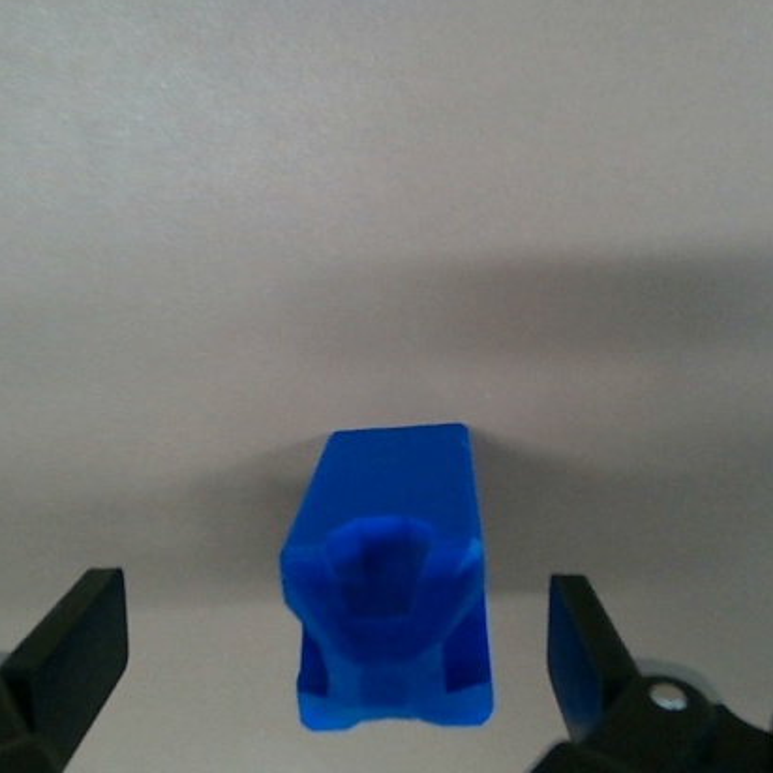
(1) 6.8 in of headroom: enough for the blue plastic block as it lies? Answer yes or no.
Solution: yes
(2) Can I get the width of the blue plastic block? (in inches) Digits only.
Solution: 1.7
